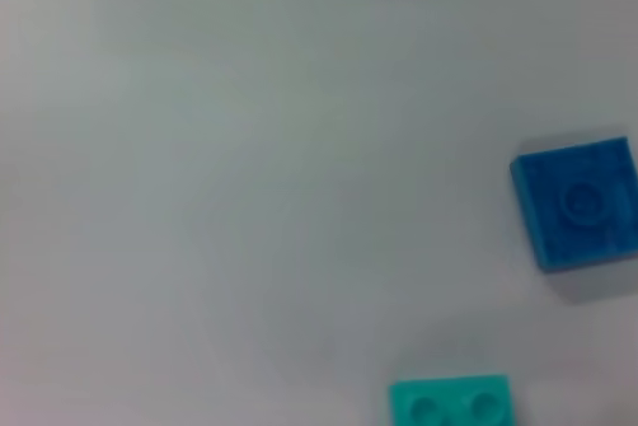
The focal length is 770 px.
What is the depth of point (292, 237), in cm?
23.1
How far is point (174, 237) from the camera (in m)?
0.232
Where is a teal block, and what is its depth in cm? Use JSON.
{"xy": [453, 405], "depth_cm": 20.6}
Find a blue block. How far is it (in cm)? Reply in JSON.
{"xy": [583, 204], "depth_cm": 22.3}
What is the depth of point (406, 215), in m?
0.232
